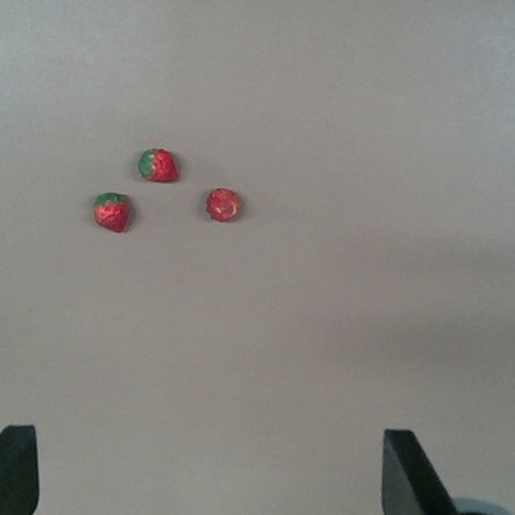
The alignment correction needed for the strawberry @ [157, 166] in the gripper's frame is 3 in to the left and 3 in up.
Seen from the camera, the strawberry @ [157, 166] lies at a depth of 21 in.
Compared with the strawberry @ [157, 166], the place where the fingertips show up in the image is lower.
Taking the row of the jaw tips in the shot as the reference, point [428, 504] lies below it.
